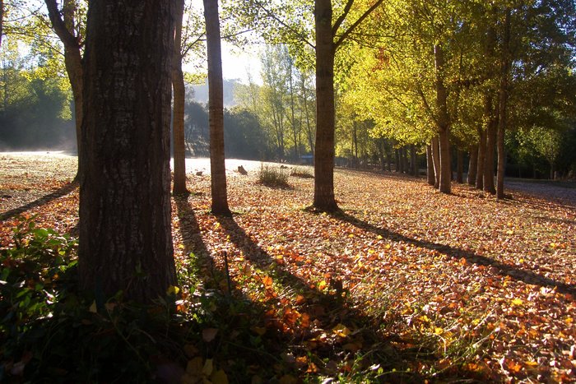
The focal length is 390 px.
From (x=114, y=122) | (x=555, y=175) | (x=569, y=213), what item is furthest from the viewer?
(x=555, y=175)

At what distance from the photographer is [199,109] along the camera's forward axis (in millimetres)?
61312

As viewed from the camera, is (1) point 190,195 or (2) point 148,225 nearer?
(2) point 148,225

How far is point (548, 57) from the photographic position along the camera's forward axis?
15.5 m

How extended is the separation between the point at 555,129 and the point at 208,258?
19.0 meters

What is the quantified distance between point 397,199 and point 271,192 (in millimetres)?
4508

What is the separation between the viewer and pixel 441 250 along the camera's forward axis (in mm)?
6078

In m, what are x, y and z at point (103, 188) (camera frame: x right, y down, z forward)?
(-1.23, -0.02, 2.59)

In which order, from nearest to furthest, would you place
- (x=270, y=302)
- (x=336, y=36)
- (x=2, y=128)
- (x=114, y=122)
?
(x=114, y=122)
(x=270, y=302)
(x=336, y=36)
(x=2, y=128)

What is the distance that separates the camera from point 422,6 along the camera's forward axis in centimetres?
1161

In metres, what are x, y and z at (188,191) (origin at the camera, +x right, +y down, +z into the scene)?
(-3.00, -0.02, 11.81)

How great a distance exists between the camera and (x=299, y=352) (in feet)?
8.66

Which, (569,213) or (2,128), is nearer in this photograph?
(569,213)

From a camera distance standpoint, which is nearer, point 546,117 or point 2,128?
point 546,117

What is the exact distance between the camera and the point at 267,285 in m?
3.57

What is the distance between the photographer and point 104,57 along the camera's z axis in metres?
2.54

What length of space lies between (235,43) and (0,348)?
11.7m

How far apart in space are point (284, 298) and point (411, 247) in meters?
3.51

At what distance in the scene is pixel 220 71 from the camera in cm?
797

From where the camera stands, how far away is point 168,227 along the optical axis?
112 inches

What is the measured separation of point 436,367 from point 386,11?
11.3 meters

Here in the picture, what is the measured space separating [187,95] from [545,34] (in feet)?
176

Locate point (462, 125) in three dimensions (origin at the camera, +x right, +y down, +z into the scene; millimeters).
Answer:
(8008, -3067, 17953)
